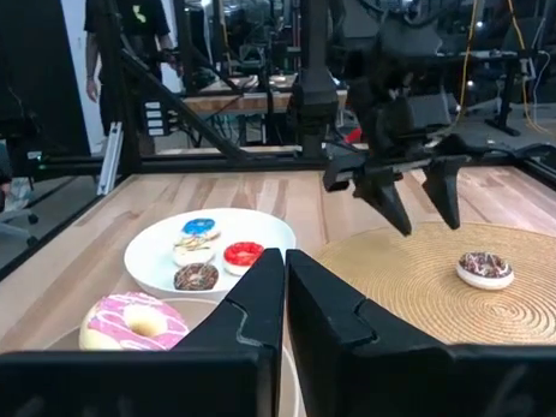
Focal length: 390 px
The estimated depth of the spot at [507, 339] from the camera is 324 millimeters.
For the spot at [107, 30] versus the spot at [165, 317], the deeper object is the spot at [107, 30].
The camera is separated from the spot at [372, 132] by 453 millimeters.
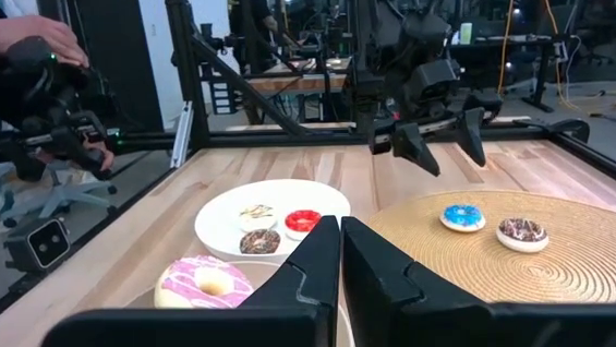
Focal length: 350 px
The estimated depth of the spot at [104, 43] from the camera is 2975 millimeters.
For the spot at [559, 24] versus the spot at [27, 313], the deeper object is the spot at [559, 24].
The camera is separated from the spot at [584, 237] by 386 millimeters.
